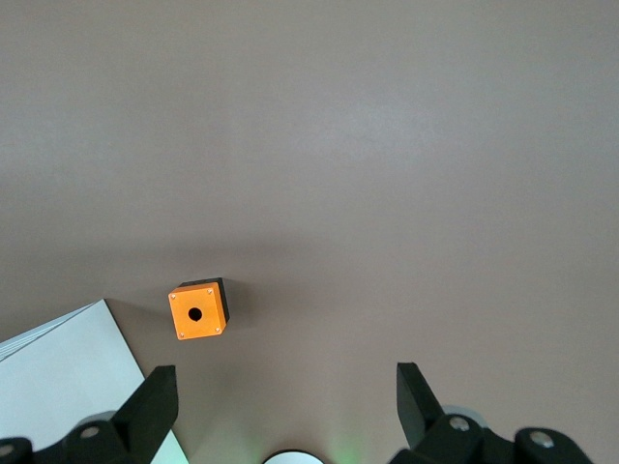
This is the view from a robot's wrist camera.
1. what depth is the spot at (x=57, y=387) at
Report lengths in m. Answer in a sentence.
The estimated depth of the spot at (x=57, y=387) from the camera is 0.473 meters.
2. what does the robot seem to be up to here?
it looks like the gripper is open and may be about to pick up the small orange and black block.
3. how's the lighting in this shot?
it's soft and a bit dim, with gentle shadows on the plain surface.
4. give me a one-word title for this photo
gripper
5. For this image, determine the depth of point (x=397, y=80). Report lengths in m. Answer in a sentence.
Relative to the camera, point (x=397, y=80) sits at a depth of 0.588 meters.
